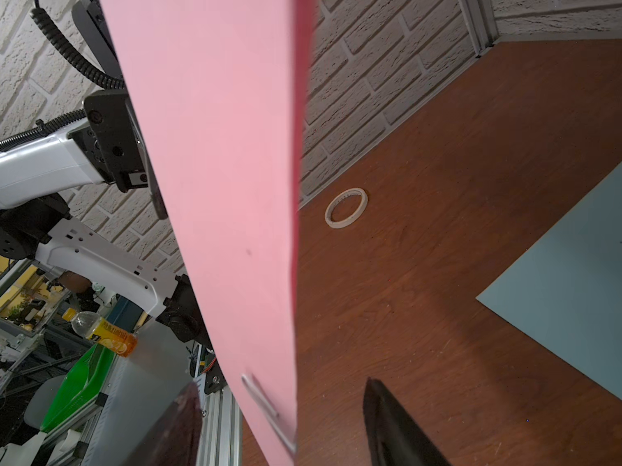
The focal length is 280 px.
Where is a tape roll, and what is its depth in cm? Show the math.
Position in the image: (352, 191)
Opposite edges: (327, 224), (365, 192)
Span in the image = √((365 - 327)² + (224 - 192)²) = 50 px
Real span ≈ 9.2 cm
Distance = focal length × real span / span in the image = 280 × 9.2 / 50 = 51.5 cm
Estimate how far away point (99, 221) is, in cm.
73.8
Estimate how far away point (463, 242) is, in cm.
34.3
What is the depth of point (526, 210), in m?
0.315
